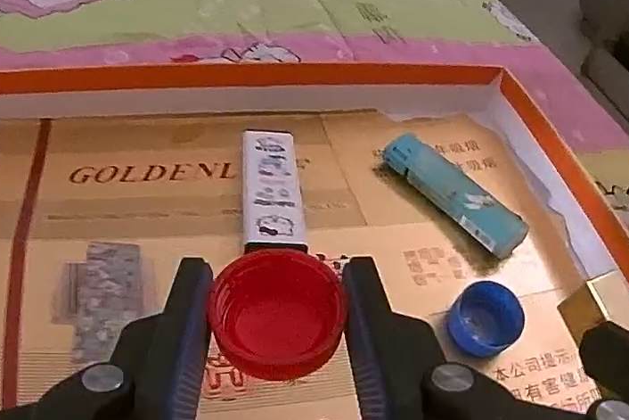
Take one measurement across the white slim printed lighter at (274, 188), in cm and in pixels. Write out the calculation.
Actual size ≈ 2.5 cm
Opposite edges: (242, 189), (300, 188)
Apparent size = √((300 − 242)² + (189 − 188)²) = 58 px
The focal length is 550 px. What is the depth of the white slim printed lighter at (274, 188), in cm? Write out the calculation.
Distance from the camera = focal length × actual size ÷ apparent size = 550 × 2.5 ÷ 58 = 23.7 cm
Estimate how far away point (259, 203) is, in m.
0.22
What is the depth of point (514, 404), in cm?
7.1
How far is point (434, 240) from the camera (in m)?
0.24
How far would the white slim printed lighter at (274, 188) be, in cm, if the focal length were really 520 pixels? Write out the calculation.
Distance from the camera = focal length × actual size ÷ apparent size = 520 × 2.5 ÷ 58 = 22.4 cm
